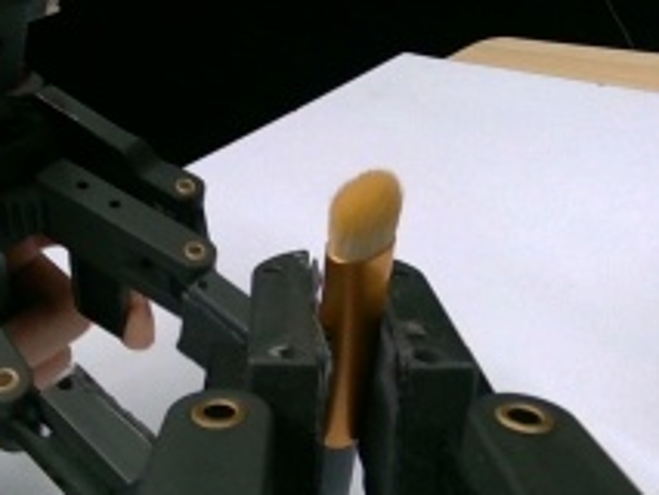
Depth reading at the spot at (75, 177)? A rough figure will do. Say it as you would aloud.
one hundred sixty-seven millimetres

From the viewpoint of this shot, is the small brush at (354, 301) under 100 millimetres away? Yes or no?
yes

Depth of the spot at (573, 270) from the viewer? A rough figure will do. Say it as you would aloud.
three hundred thirteen millimetres

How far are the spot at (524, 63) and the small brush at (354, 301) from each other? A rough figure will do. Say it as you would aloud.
five hundred forty millimetres

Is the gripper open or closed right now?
It's closed around the object between its jaws.

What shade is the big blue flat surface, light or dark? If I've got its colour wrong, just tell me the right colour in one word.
White

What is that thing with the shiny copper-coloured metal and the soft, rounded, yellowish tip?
It's a brush.

